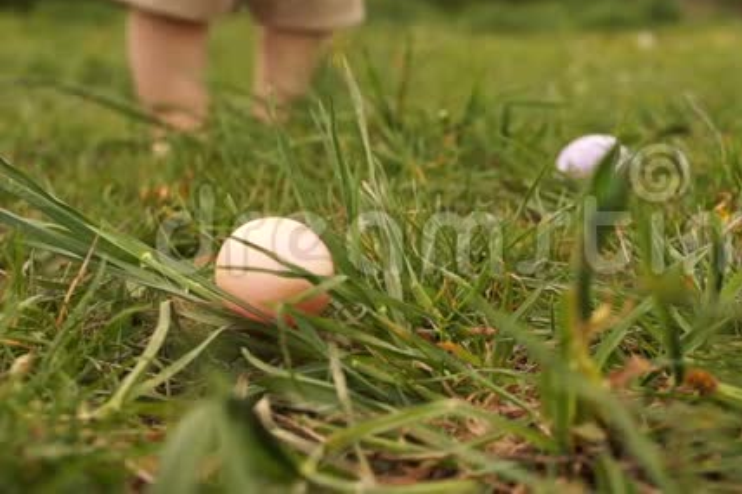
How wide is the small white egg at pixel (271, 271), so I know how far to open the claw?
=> 1.8 inches.
